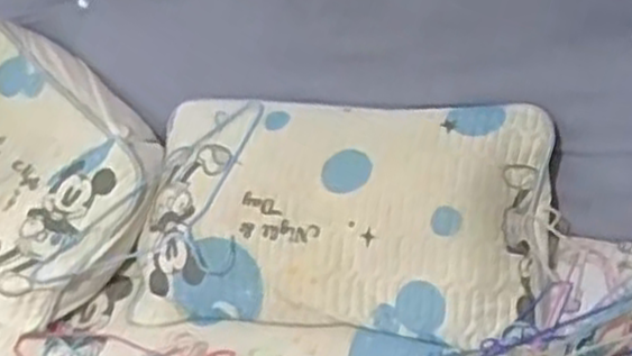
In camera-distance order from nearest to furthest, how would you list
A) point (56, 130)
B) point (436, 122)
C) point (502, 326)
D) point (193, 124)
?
1. point (502, 326)
2. point (436, 122)
3. point (193, 124)
4. point (56, 130)

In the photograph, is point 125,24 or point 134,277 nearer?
point 134,277

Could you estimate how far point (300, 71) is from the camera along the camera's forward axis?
58.66 inches

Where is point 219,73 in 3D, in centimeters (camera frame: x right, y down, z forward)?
(-17.3, -19.0, 157.5)

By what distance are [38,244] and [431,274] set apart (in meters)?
0.613

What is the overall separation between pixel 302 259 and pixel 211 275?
0.468 feet

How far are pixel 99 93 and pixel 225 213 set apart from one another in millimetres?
427

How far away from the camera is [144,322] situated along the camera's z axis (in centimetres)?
134.6

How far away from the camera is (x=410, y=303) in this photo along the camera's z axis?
1193mm

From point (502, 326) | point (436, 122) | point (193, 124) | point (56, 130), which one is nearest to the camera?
point (502, 326)

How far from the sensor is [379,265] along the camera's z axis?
1211 millimetres

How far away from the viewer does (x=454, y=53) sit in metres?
1.299

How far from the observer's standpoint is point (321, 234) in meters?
1.257

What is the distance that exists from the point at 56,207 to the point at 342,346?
1.680 feet

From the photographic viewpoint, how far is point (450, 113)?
1.277 meters

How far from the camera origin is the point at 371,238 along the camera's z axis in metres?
1.228

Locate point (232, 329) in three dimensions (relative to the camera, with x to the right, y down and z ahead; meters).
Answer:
(-0.118, 0.220, 1.290)

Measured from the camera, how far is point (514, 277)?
1183 millimetres

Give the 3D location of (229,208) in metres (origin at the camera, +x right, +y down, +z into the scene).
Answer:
(-0.127, 0.045, 1.316)

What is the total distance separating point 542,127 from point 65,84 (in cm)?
87.3

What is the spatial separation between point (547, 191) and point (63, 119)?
0.873 m

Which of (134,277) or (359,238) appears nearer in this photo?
(359,238)

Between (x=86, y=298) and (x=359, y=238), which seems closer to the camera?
(x=359, y=238)
